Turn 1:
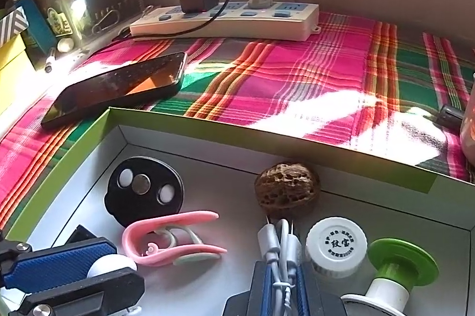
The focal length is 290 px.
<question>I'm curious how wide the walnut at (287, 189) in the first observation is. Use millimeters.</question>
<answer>31</answer>
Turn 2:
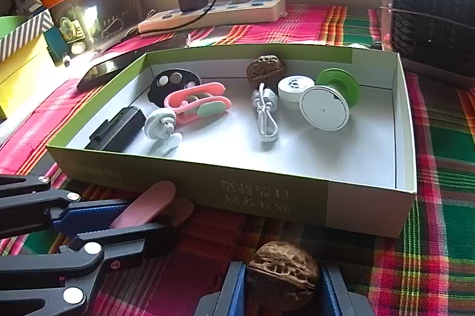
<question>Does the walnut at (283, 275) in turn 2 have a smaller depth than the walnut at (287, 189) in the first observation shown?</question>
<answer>yes</answer>
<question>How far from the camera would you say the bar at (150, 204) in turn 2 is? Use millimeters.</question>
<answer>138</answer>
